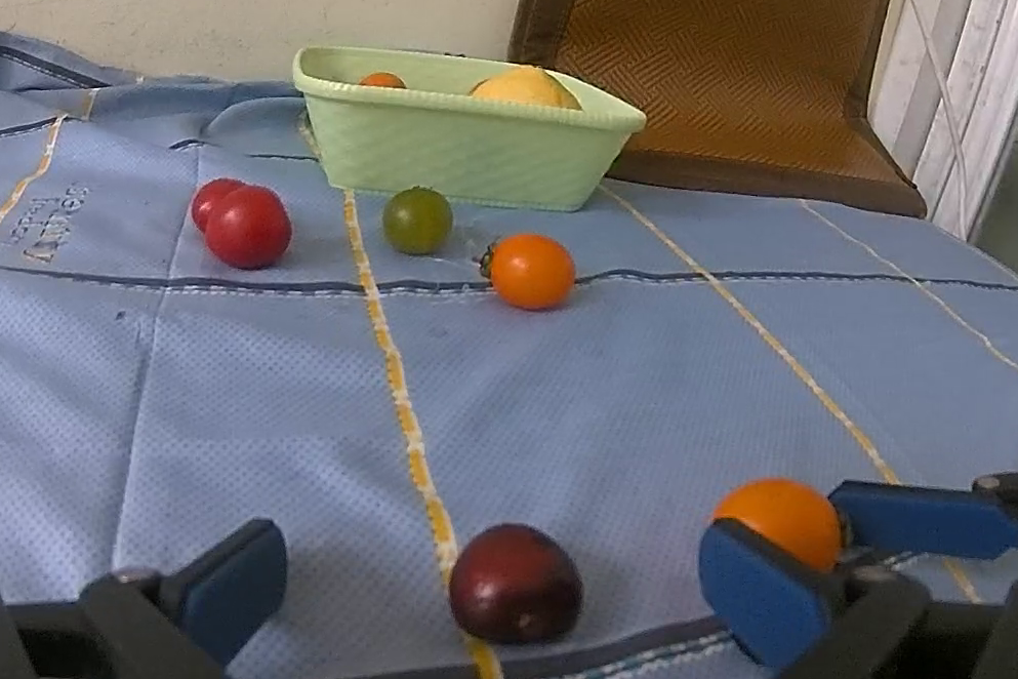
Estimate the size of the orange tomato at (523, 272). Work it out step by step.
Physical size ~ 3.1 cm
Endpoints: (488, 272), (575, 272)
Apparent size = 575 - 488 = 87 px
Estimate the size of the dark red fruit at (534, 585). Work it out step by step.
Physical size ~ 2.7 cm
Endpoints: (448, 585), (582, 585)
Apparent size = 582 - 448 = 134 px
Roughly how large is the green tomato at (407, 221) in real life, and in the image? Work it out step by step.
Physical size ~ 2.8 cm
Endpoints: (380, 221), (452, 221)
Apparent size = 452 - 380 = 72 px
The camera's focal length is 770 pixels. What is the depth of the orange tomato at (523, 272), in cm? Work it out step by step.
Distance = focal length * physical size / apparent size = 770 * 3.1 / 87 = 27.4 cm
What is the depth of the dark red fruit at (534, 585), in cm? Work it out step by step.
Distance = focal length * physical size / apparent size = 770 * 2.7 / 134 = 15.5 cm
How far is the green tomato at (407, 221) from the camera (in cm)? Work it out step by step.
Distance = focal length * physical size / apparent size = 770 * 2.8 / 72 = 29.9 cm
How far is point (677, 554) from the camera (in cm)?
18.2
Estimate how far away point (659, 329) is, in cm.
28.0
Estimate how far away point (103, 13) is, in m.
0.406
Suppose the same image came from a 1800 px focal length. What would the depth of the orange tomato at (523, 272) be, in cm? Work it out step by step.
Distance = focal length * physical size / apparent size = 1800 * 3.1 / 87 = 64.1 cm
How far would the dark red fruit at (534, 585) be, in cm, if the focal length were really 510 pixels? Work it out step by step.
Distance = focal length * physical size / apparent size = 510 * 2.7 / 134 = 10.3 cm
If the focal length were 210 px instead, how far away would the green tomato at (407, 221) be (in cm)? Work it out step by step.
Distance = focal length * physical size / apparent size = 210 * 2.8 / 72 = 8.2 cm
